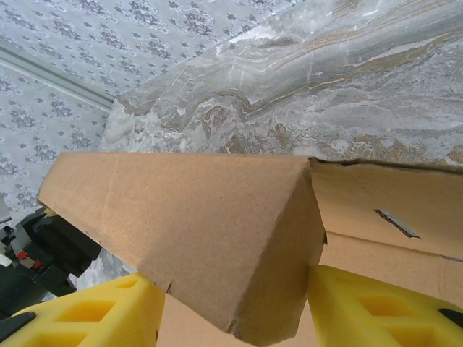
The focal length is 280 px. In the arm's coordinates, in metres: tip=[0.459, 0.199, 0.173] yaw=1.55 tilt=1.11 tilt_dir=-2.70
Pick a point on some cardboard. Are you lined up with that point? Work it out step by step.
Cardboard: at (224, 230)
Where the gripper would land, going straight down: (235, 280)
Error right in the image ≈ 0.018 m (measured parallel to the ground, though from here the point appears left of the landing spot)
Error up in the image ≈ 0.007 m
Image right, in the arm's axes = (cos(yaw), sin(yaw)) = (cos(1.55), sin(1.55)) = (0.021, 1.000)
Image up, in the arm's axes = (-sin(yaw), cos(yaw)) = (-1.000, 0.021)
Move = error right · image right + error up · image up = 0.018 · (0.021, 1.000) + 0.007 · (-1.000, 0.021) = (-0.007, 0.018) m
Target = tip + move = (0.459, 0.199) + (-0.007, 0.018) = (0.452, 0.217) m
Distance to move = √((-0.007)² + 0.018²) = 0.019 m
Lined up (within 0.02 m)? 0.019 < 0.02, so yes
